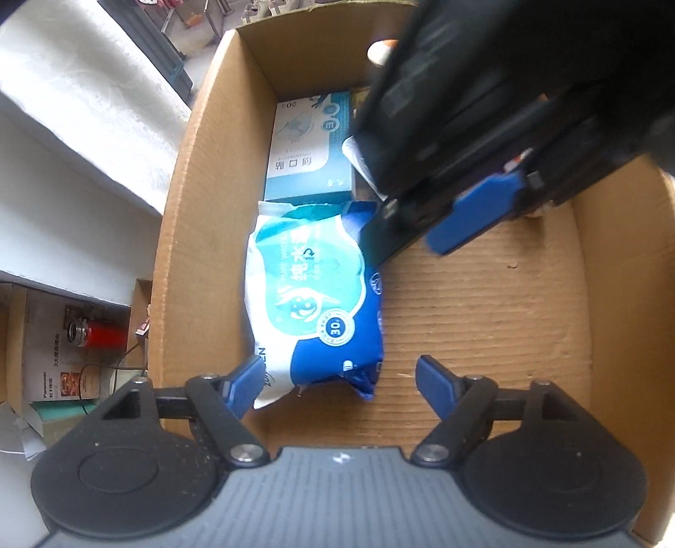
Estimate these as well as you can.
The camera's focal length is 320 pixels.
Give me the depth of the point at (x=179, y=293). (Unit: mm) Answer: roughly 153 millimetres
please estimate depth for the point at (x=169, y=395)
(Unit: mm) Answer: roughly 85 millimetres
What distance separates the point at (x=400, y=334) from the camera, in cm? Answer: roughly 23.5 centimetres
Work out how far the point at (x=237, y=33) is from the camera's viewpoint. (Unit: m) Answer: roughly 0.185 metres
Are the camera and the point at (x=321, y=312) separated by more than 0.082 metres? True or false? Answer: true
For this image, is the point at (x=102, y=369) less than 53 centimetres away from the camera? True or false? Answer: false
